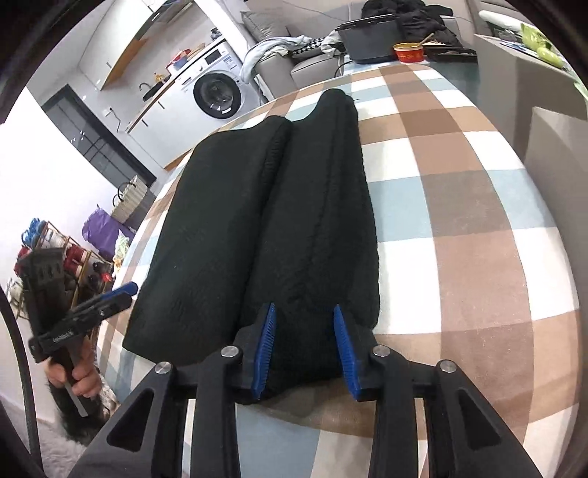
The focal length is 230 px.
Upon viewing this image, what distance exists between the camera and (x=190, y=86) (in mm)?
1677

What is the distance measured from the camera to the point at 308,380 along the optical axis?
0.125m

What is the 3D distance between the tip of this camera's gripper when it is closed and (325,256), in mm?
38

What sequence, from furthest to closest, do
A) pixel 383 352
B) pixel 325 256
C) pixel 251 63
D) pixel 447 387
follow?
pixel 251 63
pixel 325 256
pixel 383 352
pixel 447 387

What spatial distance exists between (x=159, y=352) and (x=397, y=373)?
176 mm

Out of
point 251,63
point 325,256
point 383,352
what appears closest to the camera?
point 383,352

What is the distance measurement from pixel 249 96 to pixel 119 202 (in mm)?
1492

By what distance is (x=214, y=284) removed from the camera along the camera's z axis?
157mm

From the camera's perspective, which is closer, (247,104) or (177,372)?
(177,372)

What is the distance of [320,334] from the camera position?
0.126 meters

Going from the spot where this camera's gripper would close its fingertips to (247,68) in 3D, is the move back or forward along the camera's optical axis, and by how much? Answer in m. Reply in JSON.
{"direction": "forward", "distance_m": 1.111}

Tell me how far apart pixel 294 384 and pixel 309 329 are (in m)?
0.040

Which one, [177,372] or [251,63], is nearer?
[177,372]

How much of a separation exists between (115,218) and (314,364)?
1939mm

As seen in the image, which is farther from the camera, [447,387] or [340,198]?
[340,198]

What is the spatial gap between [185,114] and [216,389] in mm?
2866

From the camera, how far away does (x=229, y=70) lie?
1501 millimetres

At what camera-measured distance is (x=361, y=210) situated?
0.534 feet

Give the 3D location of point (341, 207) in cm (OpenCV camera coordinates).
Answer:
(2.9, -3.3, 16.0)

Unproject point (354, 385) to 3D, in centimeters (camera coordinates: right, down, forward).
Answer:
(1.8, 4.7, 6.8)

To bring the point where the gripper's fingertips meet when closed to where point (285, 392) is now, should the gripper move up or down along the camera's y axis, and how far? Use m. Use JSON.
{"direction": "down", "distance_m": 0.057}

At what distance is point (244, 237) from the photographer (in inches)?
6.86

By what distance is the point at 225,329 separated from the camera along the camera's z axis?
14.8 centimetres

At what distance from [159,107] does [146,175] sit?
1085 millimetres

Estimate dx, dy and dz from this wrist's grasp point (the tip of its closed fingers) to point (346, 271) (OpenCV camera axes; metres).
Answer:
(0.027, -0.024, 0.012)

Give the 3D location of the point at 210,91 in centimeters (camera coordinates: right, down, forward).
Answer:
(-92.7, -162.8, 171.4)

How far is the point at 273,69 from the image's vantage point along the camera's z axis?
1.267 meters
